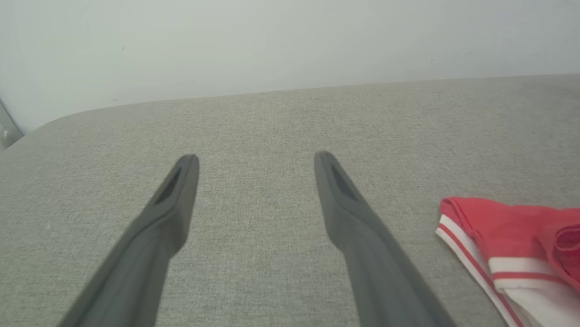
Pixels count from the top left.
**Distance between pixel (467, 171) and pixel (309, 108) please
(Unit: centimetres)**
18.9

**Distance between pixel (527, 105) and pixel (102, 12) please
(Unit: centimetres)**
69.2

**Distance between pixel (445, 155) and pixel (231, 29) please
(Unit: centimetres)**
44.5

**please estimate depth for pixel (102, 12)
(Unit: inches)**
20.0

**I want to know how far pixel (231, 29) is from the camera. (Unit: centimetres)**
53.6

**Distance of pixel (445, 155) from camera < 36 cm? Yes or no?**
Yes

